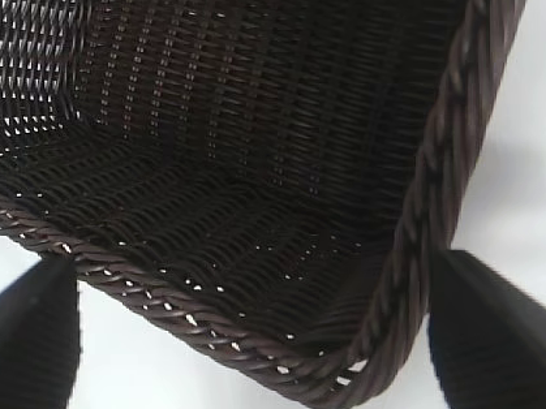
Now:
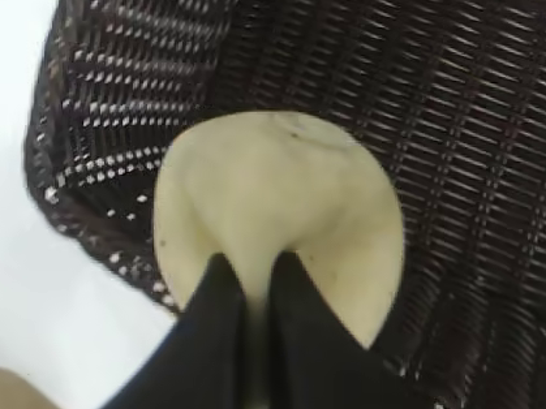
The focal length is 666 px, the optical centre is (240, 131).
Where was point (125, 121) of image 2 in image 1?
out of view
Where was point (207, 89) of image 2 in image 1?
[77, 66]
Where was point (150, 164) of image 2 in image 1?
[19, 130]
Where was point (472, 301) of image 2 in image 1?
[273, 213]
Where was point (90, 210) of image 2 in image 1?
out of view
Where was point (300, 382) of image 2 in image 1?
on the gripper
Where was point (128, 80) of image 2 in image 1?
out of view
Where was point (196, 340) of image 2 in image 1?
on the gripper
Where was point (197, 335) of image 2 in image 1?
on the gripper
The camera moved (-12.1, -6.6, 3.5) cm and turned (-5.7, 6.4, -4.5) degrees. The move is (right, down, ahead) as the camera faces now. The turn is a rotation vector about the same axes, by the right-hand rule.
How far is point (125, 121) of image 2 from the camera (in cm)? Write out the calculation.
Same point in image 1: out of view, so can't triangulate
Depth: about 32.4 cm
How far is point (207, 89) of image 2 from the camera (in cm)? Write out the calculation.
Same point in image 1: (77, 66)
Lens distortion: small
Corrected for the turn = (77, 66) rotated by (5.7, -6.4, 4.5) degrees = (1, -22)
Parallax in x = 1 - 207 = -206 px
Pixels from centre = 1 - 240 = -239 px
Depth = (focal length * move right - pixels from centre * move ahead) / parallax = (666 * (-12.1) - (-239) * 3.5) / (-206) = (-8058.6 - (-836.5)) / (-206) = -7222.1 / (-206) = 35.1 cm
